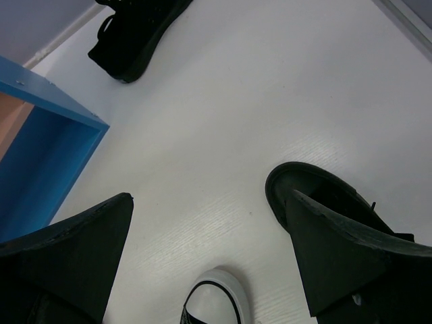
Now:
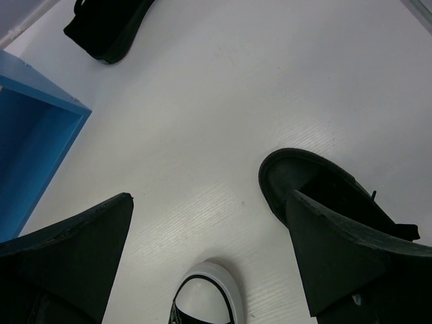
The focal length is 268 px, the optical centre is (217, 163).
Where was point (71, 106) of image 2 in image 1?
[92, 121]
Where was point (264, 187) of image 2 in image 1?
[270, 199]
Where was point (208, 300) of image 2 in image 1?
[218, 305]
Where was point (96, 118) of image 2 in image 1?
[113, 132]
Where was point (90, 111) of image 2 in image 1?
[108, 126]
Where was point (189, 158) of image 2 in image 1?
[200, 170]
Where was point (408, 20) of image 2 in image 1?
[404, 44]
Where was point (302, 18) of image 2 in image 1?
[306, 42]
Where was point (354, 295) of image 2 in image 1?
on the gripper
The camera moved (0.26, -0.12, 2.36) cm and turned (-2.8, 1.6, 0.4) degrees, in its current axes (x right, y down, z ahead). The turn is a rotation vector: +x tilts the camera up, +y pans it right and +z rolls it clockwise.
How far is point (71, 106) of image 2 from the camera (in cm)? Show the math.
Match in image 1: (92, 121)
Lens distortion: small
Without the rotation = (92, 121) rotated by (2.8, -1.6, -0.4) degrees = (81, 108)
Disparity in x = 81 - 71 = 10 px
Pixels from centre = 81 - 217 = -136 px
Depth = (focal length * move right - pixels from centre * move ahead) / disparity = (268 * 0.26 - (-136) * 2.36) / 10 = (69.68 - (-320.96)) / 10 = 390.64 / 10 = 39.1 cm
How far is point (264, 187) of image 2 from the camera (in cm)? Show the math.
Match in image 1: (270, 199)
Lens distortion: small
Without the rotation = (270, 199) rotated by (2.8, -1.6, -0.4) degrees = (262, 185)
Disparity in x = 262 - 264 = -2 px, too small to triangulate
Depth ~ 30.1 cm
